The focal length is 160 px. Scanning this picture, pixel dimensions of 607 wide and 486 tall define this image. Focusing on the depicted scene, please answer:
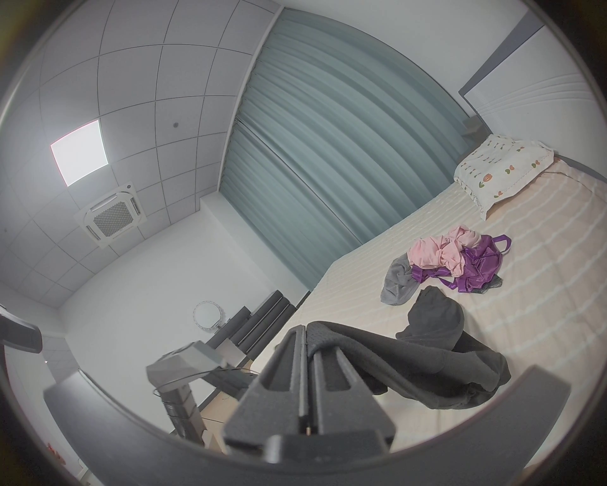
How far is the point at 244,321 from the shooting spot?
8.068 ft

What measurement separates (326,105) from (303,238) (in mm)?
1786

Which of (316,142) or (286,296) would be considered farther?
(286,296)

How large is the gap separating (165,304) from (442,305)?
134.98 inches

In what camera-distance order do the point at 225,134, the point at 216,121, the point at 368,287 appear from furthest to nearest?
the point at 225,134, the point at 216,121, the point at 368,287

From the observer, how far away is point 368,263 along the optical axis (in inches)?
44.95

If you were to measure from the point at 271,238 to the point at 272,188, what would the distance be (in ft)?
3.264

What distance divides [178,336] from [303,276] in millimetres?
2491

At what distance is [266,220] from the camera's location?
2.816m

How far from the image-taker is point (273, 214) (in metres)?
2.650

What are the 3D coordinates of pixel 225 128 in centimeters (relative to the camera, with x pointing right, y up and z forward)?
(-118.8, 176.5, 205.5)

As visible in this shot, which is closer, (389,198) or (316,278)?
(389,198)

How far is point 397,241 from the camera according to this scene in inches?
40.45

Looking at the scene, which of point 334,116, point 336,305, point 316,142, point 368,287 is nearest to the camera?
point 368,287

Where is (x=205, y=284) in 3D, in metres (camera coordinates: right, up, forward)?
(-1.792, -0.749, 2.684)

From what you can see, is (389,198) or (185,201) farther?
(185,201)

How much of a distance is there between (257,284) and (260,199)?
5.343ft

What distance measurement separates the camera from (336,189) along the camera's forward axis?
1807 millimetres

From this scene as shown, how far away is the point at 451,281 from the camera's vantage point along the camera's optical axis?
42.2 cm

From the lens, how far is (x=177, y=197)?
2394mm

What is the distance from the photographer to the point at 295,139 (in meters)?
1.737

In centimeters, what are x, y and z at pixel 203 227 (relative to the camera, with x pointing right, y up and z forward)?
(-208.8, 34.0, 310.1)

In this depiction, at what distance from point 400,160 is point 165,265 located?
12.524ft
